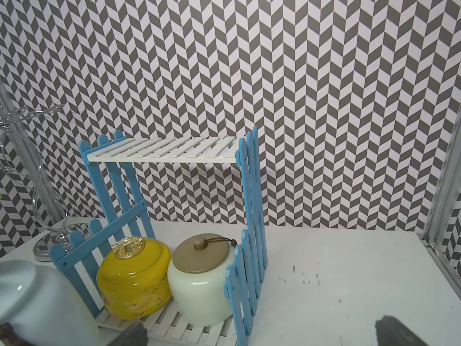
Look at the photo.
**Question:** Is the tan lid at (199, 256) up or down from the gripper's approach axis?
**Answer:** down

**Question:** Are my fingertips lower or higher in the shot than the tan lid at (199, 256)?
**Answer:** lower

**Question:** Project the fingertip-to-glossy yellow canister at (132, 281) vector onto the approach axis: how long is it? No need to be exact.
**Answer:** around 22 centimetres

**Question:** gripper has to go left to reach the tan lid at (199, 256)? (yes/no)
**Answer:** yes

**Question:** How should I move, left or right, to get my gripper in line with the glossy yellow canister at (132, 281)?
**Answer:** left

